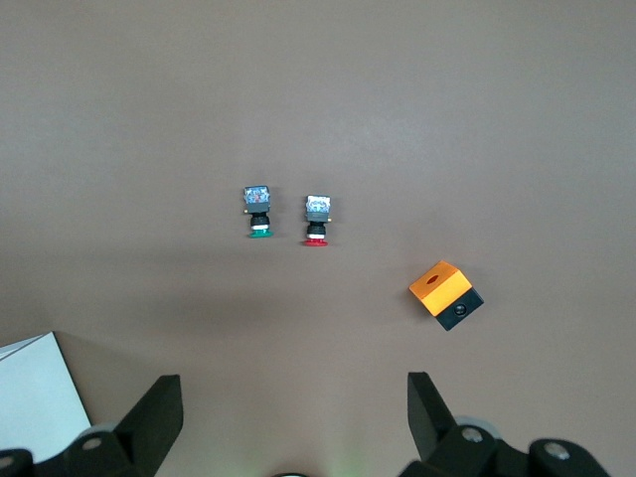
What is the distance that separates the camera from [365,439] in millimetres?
679

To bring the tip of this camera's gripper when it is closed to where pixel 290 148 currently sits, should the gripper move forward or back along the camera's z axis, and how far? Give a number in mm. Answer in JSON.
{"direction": "forward", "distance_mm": 433}

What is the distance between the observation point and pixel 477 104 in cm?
59.4

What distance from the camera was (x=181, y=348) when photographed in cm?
64.1

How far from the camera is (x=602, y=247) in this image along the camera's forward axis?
2.083 ft

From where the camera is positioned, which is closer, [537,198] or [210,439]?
[537,198]

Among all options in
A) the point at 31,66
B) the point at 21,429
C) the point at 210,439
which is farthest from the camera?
the point at 210,439

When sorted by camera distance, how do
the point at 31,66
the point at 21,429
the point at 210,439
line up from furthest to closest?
the point at 210,439, the point at 31,66, the point at 21,429

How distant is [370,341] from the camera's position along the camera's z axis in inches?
25.56

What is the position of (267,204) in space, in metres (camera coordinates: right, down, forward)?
(-0.079, -0.054, 0.584)

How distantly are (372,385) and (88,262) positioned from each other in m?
0.51

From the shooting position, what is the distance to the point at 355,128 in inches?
23.41

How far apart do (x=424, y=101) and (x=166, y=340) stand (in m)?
0.57

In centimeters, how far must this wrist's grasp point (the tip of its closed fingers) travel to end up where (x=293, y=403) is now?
54.9

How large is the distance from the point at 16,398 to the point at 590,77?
0.96 meters

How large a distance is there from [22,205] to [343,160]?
50.8 centimetres

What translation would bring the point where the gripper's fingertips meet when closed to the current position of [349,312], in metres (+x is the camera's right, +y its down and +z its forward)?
(0.059, 0.061, 0.476)

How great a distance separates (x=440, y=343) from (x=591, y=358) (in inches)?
10.70

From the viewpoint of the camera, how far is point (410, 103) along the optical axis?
591mm

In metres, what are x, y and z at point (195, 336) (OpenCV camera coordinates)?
(-0.208, 0.160, 0.639)

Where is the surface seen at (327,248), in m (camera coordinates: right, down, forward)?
(0.012, 0.014, 0.622)

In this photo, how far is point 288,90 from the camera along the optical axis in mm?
583

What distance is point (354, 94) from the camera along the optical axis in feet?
1.92

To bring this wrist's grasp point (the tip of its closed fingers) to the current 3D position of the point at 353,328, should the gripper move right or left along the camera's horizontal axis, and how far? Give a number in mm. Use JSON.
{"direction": "right", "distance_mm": 66}

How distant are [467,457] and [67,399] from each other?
71.1 cm
